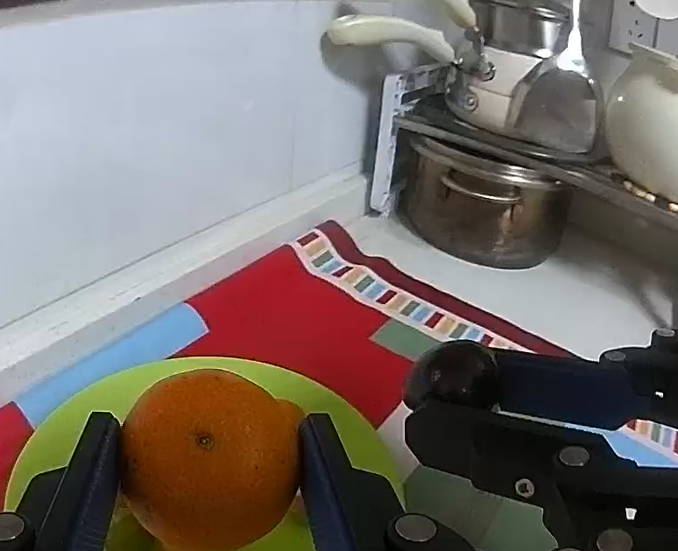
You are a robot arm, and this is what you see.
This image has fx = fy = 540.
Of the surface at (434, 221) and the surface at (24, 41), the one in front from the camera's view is the surface at (24, 41).
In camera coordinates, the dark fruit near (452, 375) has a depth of 0.139 m.
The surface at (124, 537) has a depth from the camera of 0.237 m.
